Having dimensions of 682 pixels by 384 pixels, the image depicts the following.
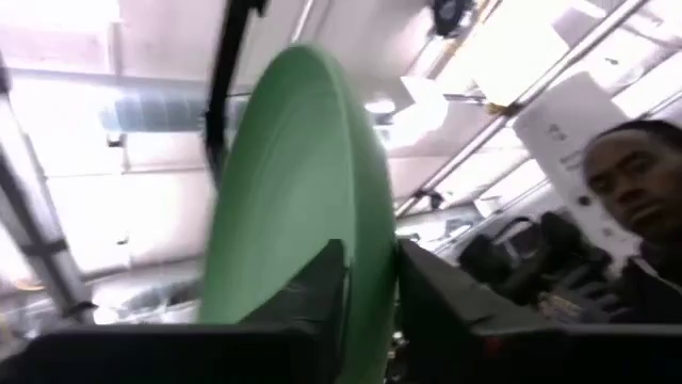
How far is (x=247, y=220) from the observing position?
218 millimetres

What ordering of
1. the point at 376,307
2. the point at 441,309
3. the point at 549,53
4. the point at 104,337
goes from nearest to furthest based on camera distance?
the point at 104,337 → the point at 441,309 → the point at 376,307 → the point at 549,53

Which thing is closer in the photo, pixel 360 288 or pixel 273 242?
pixel 360 288

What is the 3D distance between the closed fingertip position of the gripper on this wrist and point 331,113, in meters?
0.077

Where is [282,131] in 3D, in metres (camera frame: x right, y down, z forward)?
(-0.035, -0.037, 0.198)

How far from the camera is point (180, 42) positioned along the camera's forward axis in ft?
6.095

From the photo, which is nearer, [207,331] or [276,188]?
[207,331]

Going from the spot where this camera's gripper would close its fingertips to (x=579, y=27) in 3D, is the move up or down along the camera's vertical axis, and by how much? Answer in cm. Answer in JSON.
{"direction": "up", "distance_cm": 129.4}

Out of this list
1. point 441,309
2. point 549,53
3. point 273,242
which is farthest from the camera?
point 549,53

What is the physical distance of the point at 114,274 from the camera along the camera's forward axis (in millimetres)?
3240

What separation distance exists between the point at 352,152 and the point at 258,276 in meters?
0.127

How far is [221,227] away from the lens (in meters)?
0.230

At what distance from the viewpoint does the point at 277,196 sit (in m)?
0.200

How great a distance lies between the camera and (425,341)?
0.078 meters

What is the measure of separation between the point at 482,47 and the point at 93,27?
8.013ft

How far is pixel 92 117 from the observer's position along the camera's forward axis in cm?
191.3

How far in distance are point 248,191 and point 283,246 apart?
5.5 cm

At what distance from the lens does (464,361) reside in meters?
0.060

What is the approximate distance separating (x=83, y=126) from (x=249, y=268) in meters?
2.282

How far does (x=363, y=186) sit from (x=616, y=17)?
11.095 ft

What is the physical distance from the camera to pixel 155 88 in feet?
6.322

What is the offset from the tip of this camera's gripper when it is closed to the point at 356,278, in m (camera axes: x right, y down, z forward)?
(-0.007, 0.001, -0.025)

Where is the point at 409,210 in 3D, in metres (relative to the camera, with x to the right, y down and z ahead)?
(0.788, 0.183, 4.142)

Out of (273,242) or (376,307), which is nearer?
(376,307)

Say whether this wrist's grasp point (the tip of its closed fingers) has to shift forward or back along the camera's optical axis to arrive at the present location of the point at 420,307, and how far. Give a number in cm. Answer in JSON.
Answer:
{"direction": "back", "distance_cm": 2.9}

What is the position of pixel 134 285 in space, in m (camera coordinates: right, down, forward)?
(-1.981, 0.852, 3.241)

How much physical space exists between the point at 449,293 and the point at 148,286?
3820 millimetres
